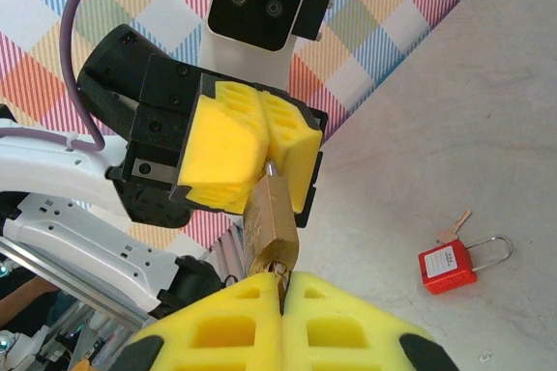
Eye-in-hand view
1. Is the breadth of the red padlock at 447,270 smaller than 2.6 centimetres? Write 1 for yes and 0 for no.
0
